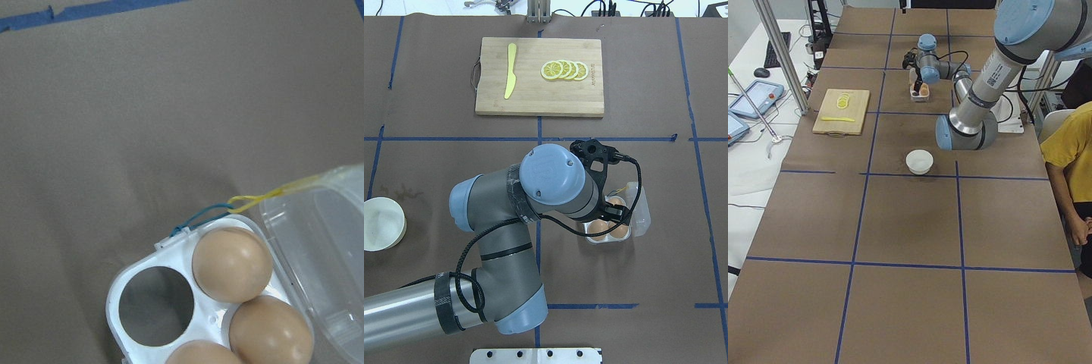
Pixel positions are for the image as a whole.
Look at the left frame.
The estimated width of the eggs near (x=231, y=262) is 4.4 centimeters.
